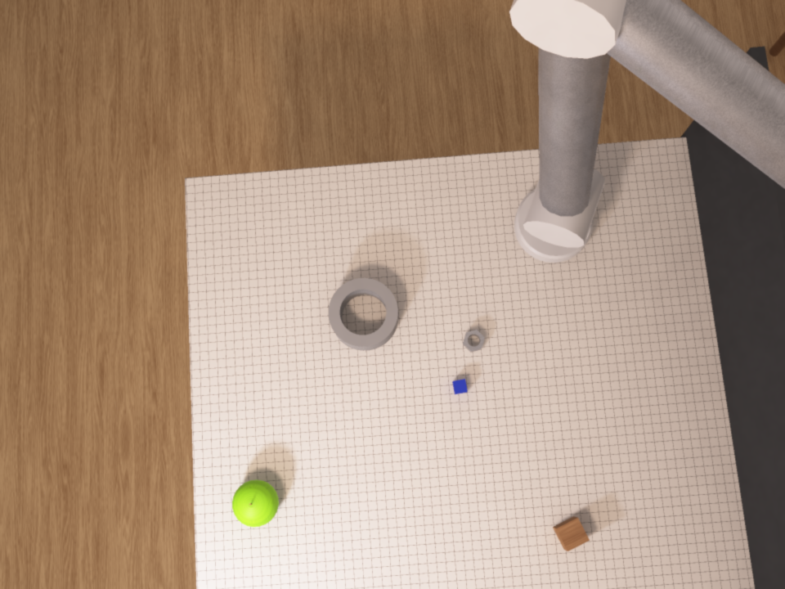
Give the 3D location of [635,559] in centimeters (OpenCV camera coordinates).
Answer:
(38.4, 41.7, 137.4)

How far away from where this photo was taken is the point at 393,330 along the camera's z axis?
56.33 inches

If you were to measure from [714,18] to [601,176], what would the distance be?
4.665 ft

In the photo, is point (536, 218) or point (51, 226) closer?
point (536, 218)

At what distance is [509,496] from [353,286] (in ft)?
1.379

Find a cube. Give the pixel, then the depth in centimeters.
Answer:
[571, 533], 134.8 centimeters

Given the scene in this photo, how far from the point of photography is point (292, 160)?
243.1cm

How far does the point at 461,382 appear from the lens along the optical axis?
4.650 ft

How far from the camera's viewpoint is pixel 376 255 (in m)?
1.485

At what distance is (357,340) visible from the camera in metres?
1.408

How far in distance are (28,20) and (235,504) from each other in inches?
72.06

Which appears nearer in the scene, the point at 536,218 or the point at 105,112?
the point at 536,218

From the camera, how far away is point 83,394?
231.7 cm

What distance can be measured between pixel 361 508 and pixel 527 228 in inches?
20.45

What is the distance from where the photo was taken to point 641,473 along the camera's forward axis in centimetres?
140.0

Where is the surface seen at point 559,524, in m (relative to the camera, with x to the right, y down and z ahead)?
(0.264, 0.363, 1.373)

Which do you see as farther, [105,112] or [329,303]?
[105,112]

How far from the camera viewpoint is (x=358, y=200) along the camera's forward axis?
1506 millimetres
